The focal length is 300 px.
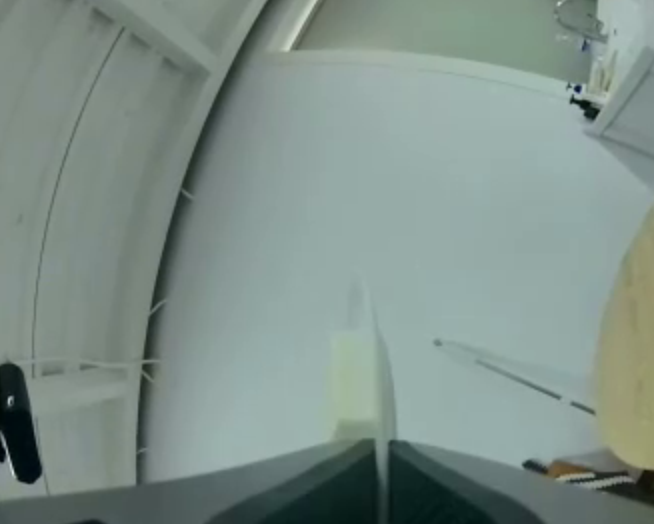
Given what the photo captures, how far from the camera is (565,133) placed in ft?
2.77

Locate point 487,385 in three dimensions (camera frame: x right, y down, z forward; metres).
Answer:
(0.542, 0.426, 0.896)

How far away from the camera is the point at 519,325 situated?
0.87 meters

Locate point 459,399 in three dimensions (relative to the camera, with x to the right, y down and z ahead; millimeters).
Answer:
(454, 486, 934)

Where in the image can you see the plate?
(379, 391)

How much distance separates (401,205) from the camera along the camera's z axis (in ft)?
3.61

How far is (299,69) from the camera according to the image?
139.1 cm

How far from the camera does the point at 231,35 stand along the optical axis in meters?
1.42

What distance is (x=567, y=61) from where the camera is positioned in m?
0.90

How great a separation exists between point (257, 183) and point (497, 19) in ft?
4.37

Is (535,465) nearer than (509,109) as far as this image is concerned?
Yes

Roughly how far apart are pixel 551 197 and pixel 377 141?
689 millimetres

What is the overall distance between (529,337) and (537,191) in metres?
0.51

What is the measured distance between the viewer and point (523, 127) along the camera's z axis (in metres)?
0.92

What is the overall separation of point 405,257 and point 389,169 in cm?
34.9

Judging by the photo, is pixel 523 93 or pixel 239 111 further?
pixel 239 111

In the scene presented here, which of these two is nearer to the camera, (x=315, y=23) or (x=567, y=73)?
(x=567, y=73)

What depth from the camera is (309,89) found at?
1347mm
